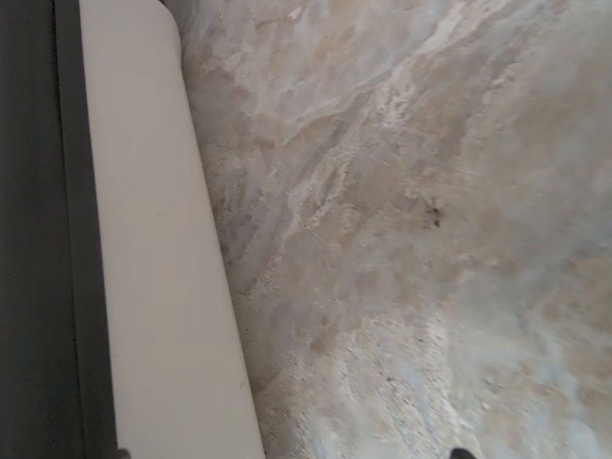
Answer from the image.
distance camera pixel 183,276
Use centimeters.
18.8 cm

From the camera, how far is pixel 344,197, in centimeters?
20.0 cm

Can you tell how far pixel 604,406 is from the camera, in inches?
5.2 in

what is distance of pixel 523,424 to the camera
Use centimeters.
14.4 cm

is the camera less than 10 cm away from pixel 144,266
No

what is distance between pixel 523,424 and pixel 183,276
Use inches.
5.4 in

